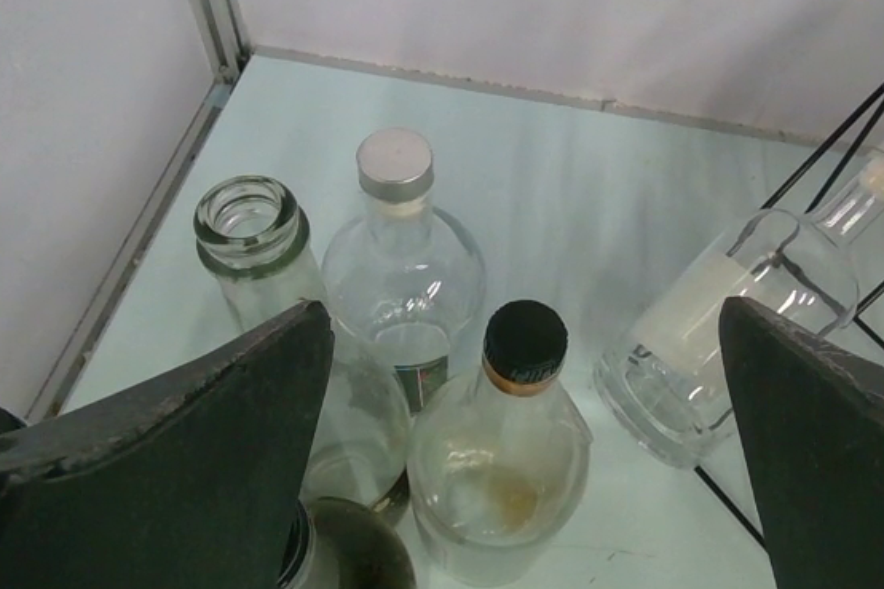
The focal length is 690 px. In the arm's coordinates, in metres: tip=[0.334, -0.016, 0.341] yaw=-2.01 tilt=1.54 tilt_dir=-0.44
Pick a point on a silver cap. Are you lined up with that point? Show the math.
Silver cap: at (396, 149)
Spot straight below the gripper: (475, 543)
Offset right in the image ≈ -0.045 m
Offset up in the image ≈ 0.134 m
Image right, in the arm's axes = (cos(yaw), sin(yaw)) = (cos(-2.01), sin(-2.01)) = (-0.425, -0.905)
Image up, in the arm's axes = (-sin(yaw), cos(yaw)) = (0.905, -0.425)
Move = offset right × image right + offset up × image up = -0.045 × (-0.425, -0.905) + 0.134 × (0.905, -0.425) = (0.140, -0.016) m
New position = tip + move = (0.334, -0.016) + (0.140, -0.016) = (0.474, -0.032) m
Distance to move = √(0.140² + (-0.016)²) = 0.141 m
Lined up (within 0.02 m)? 0.141 ≥ 0.02, so no
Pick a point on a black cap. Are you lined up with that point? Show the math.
Black cap: at (527, 331)
Spot straight below the gripper: (475, 543)
Offset right in the image ≈ 0.011 m
Offset up in the image ≈ 0.038 m
Image right, in the arm's axes = (cos(yaw), sin(yaw)) = (cos(-2.01), sin(-2.01)) = (-0.425, -0.905)
Image up, in the arm's axes = (-sin(yaw), cos(yaw)) = (0.905, -0.425)
Move = offset right × image right + offset up × image up = 0.011 × (-0.425, -0.905) + 0.038 × (0.905, -0.425) = (0.030, -0.026) m
New position = tip + move = (0.334, -0.016) + (0.030, -0.026) = (0.364, -0.042) m
Distance to move = √(0.030² + (-0.026)²) = 0.040 m
Lined up (within 0.02 m)? 0.040 ≥ 0.02, so no
